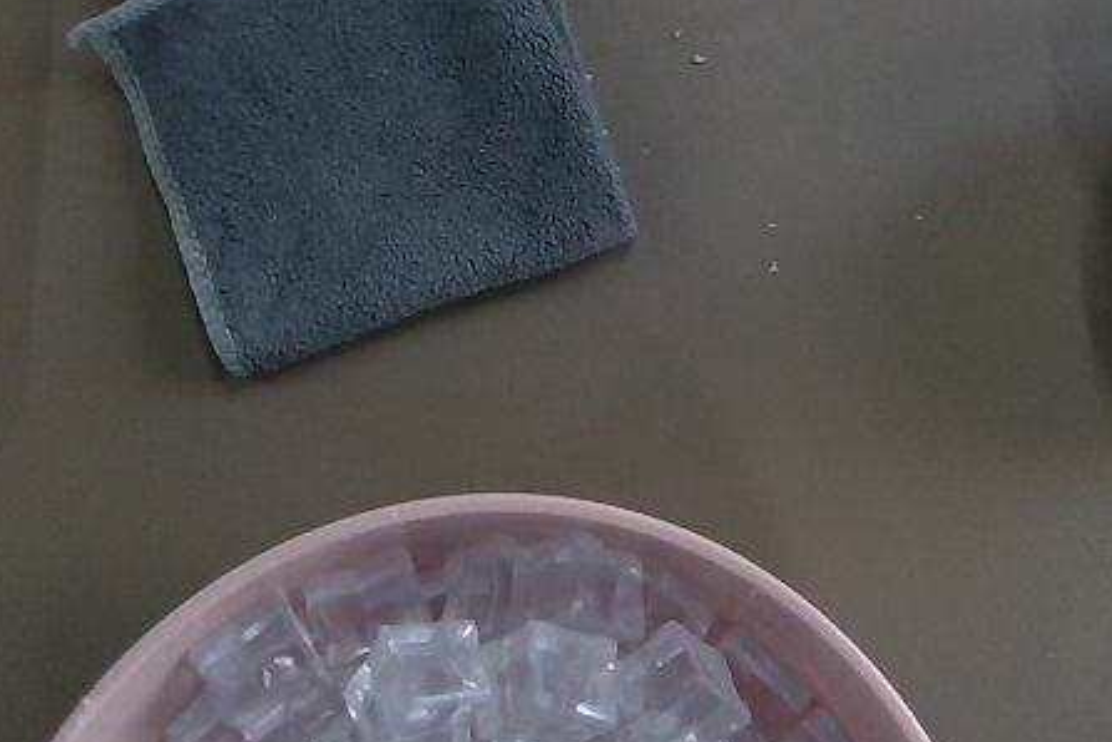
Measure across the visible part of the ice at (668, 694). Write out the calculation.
Actual span ≈ 2.5 cm
Edges: (622, 718), (724, 667)
Apparent span = √((724 − 622)² + (718 − 667)²) = 114 px
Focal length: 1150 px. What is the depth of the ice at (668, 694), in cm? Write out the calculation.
Depth = focal length × actual span / apparent span = 1150 × 2.5 / 114 = 25.2 cm
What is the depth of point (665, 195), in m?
0.344
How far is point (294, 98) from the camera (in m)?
0.333
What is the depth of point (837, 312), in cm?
34.1
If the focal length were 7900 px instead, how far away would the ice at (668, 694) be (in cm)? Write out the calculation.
Depth = focal length × actual span / apparent span = 7900 × 2.5 / 114 = 173.2 cm
